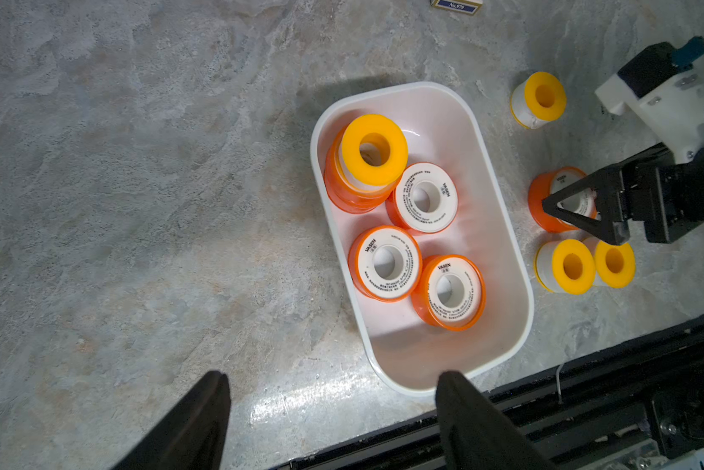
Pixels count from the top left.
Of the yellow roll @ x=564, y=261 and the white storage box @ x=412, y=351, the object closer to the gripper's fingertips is the white storage box.
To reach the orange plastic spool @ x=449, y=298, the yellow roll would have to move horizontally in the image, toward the left.
